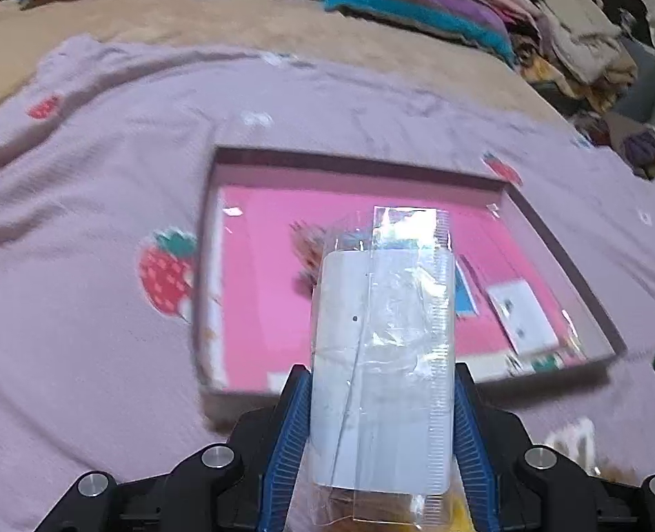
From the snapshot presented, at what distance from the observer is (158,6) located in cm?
82.8

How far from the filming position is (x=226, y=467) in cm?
7.5

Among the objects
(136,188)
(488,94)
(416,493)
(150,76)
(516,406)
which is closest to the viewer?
(416,493)

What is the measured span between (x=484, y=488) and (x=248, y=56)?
2.095 feet

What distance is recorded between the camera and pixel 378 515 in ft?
0.34

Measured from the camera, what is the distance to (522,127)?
66.0 cm

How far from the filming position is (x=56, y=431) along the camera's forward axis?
0.18 m

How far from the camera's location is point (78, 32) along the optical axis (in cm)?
65.2

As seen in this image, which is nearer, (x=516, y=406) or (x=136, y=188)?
(x=516, y=406)

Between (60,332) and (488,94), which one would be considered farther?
(488,94)

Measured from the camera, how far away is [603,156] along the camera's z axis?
26.65 inches

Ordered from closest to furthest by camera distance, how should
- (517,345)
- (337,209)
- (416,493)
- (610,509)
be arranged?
1. (610,509)
2. (416,493)
3. (517,345)
4. (337,209)

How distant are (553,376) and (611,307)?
171mm

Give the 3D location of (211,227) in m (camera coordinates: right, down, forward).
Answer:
(-0.088, -0.029, 0.312)

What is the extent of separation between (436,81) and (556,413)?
0.68 meters

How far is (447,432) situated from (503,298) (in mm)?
239

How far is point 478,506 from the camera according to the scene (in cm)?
7.1

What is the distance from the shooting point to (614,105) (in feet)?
5.04

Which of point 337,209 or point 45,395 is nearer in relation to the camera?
point 45,395

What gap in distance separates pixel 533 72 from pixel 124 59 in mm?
1598

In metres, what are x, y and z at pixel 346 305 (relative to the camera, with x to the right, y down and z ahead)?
(0.005, 0.011, 0.117)

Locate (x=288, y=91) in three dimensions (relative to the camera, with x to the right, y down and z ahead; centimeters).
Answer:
(-5.4, -22.5, 51.7)

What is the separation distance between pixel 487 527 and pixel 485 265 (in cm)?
32.1
